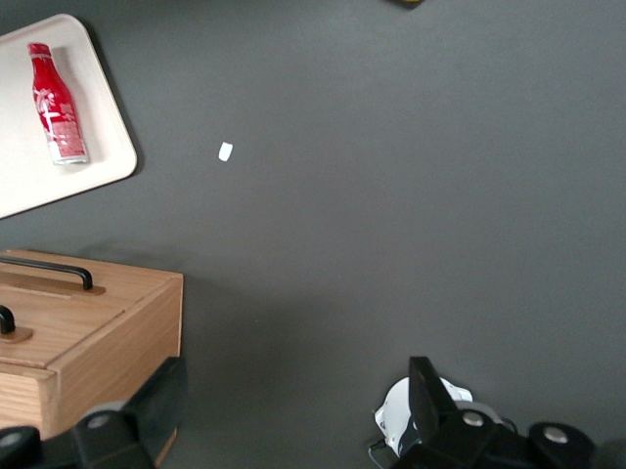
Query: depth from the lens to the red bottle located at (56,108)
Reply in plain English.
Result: 0.591 metres.
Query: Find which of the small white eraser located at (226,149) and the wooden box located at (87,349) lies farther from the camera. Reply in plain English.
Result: Looks like the small white eraser.
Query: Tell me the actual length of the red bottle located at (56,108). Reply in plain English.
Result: I'd say 0.186 metres.
